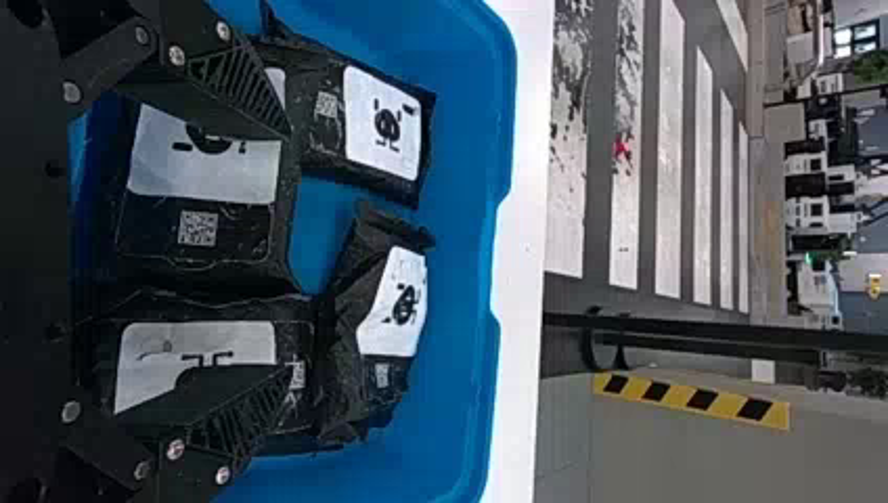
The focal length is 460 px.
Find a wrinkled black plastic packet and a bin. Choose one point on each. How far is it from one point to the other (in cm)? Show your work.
Wrinkled black plastic packet: at (373, 304), depth ≈ 25.9 cm
Bin: at (436, 42), depth ≈ 31.6 cm
Gap across the image ≈ 17.9 cm
Depth gap = 31.6 - 25.9 = 5.7 cm
Straight-line distance = √(gap across the image² + depth gap²) = √(17.9² + 5.7²) = 18.8 cm
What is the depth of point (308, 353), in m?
0.25
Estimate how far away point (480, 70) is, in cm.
32.1
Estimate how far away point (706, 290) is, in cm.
382.3
